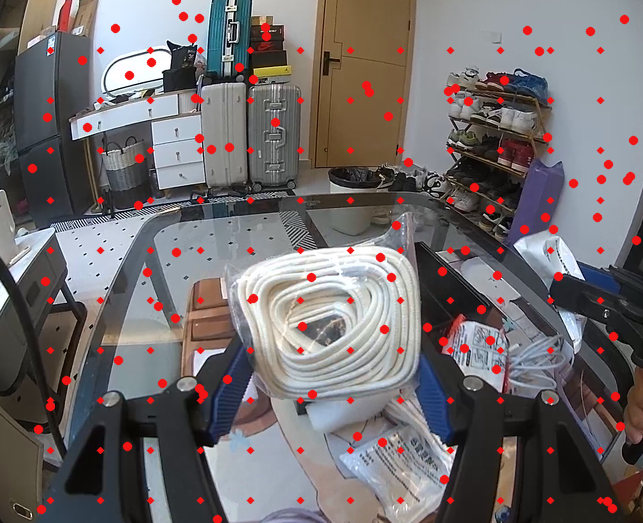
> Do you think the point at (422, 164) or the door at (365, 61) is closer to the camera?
The door at (365, 61)
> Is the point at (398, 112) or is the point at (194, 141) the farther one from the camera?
The point at (398, 112)
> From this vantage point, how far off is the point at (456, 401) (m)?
0.07 meters
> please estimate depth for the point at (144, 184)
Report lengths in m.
1.67 meters
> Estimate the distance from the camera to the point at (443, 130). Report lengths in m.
1.99 meters
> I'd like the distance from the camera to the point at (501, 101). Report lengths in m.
1.20 meters
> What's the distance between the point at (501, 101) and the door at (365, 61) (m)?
1.31 meters
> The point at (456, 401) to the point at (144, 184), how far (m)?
2.15 meters
